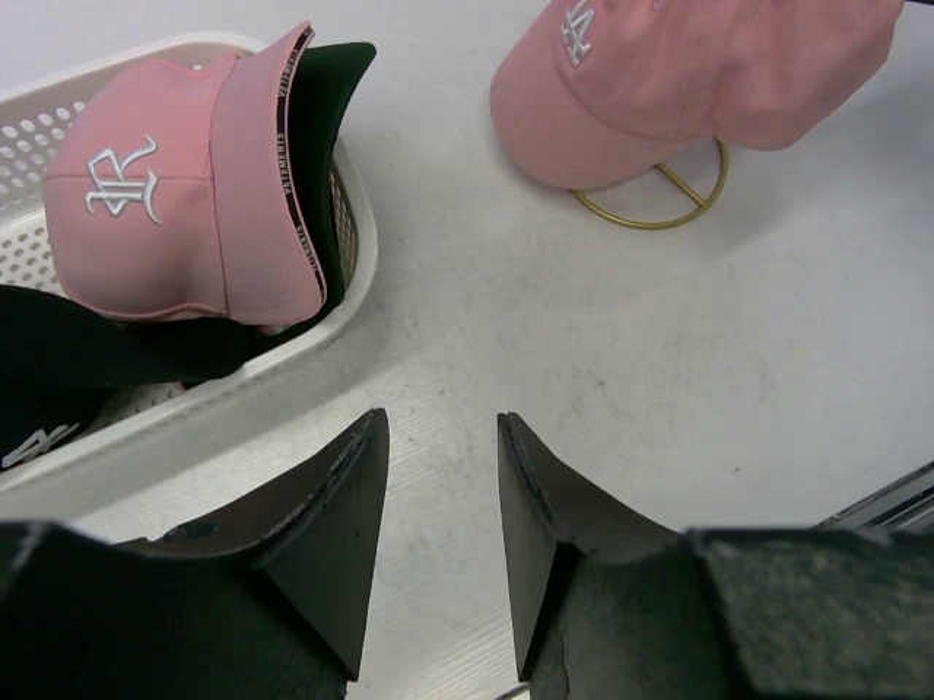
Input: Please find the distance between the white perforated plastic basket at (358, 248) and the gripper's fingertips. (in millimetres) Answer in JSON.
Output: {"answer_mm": 219}
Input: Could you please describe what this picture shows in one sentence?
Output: A gripper's two dark fingers point over a pale surface, with a white perforated basket of caps, including a pink one, on the left and another pink cap resting on a gold-coloured wire stand at the top right.
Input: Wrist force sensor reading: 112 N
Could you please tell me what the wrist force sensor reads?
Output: It reads 112 N.
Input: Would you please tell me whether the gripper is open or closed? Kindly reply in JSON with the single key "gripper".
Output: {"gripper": "open"}
